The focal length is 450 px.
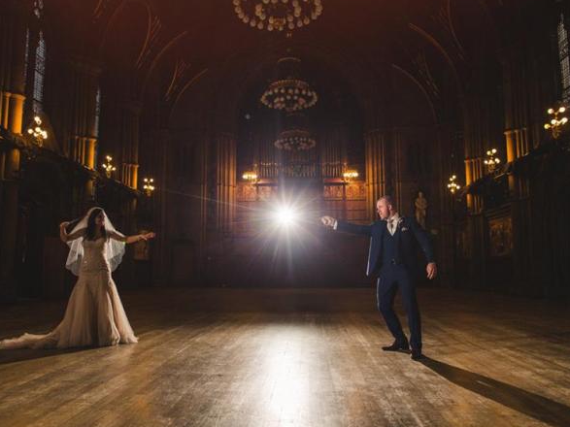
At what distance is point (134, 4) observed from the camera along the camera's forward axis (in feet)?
68.7

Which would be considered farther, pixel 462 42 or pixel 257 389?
pixel 462 42

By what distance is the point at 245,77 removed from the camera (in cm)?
2687

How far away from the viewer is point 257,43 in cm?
2643

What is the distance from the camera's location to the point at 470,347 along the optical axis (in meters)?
5.82

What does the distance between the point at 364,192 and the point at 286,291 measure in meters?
8.97

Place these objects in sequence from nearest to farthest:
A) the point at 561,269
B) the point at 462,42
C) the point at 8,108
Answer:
the point at 8,108 < the point at 561,269 < the point at 462,42

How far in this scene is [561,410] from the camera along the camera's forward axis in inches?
125

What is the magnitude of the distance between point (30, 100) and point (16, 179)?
489 centimetres

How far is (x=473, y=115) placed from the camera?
71.7ft

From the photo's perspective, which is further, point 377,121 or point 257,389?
point 377,121

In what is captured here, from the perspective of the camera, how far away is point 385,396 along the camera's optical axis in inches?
138

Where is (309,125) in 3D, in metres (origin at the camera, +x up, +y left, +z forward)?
(5.19, -1.42, 26.78)

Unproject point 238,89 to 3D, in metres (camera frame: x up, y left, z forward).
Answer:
(7.36, 2.79, 26.80)

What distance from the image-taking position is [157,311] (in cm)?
1065

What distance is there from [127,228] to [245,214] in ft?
22.0

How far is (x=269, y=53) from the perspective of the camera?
87.7 ft

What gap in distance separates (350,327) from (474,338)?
198cm

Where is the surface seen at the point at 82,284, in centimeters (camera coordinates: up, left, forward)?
(-95, 270, 590)

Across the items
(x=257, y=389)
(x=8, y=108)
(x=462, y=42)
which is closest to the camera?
(x=257, y=389)

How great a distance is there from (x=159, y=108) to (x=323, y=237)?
11.9 m

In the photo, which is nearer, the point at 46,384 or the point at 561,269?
the point at 46,384

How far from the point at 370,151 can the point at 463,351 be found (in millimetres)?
21226
